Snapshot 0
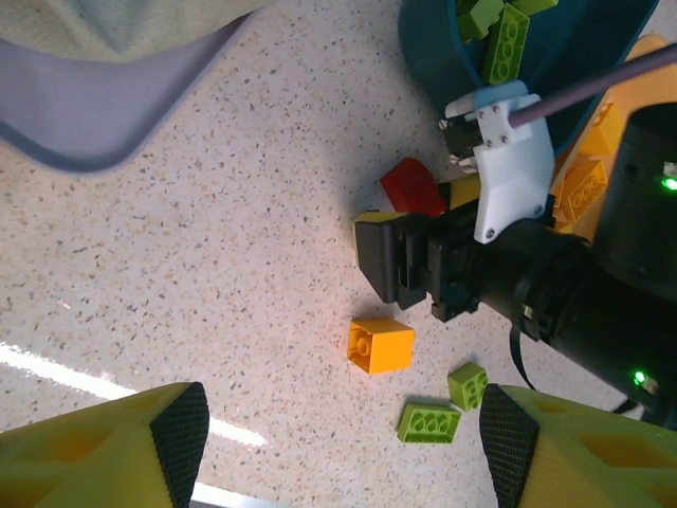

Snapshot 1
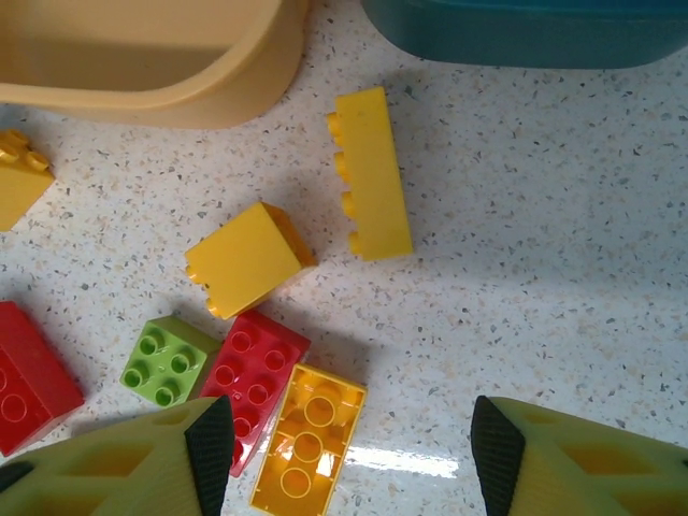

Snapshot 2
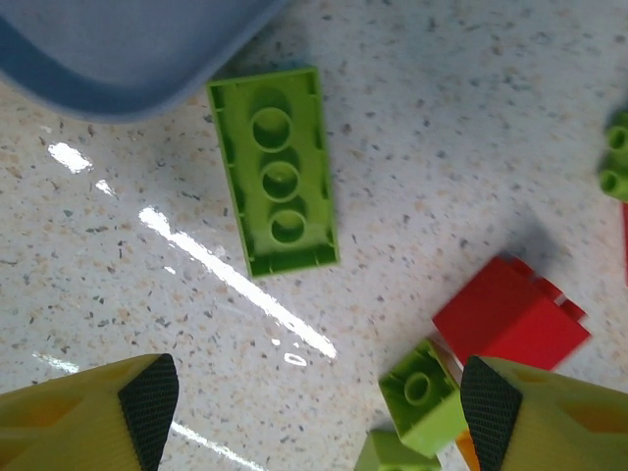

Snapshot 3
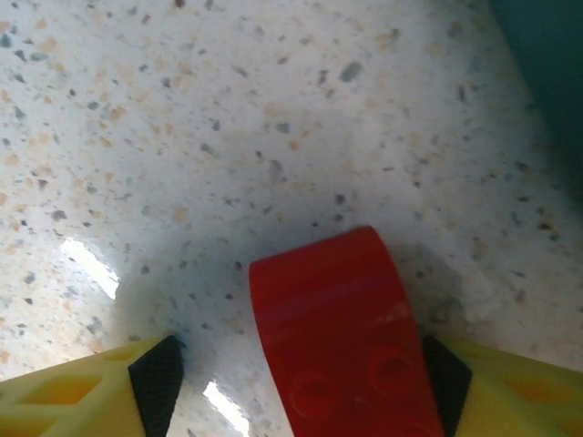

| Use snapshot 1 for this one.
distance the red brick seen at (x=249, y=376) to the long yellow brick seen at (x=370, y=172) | 97 millimetres. |
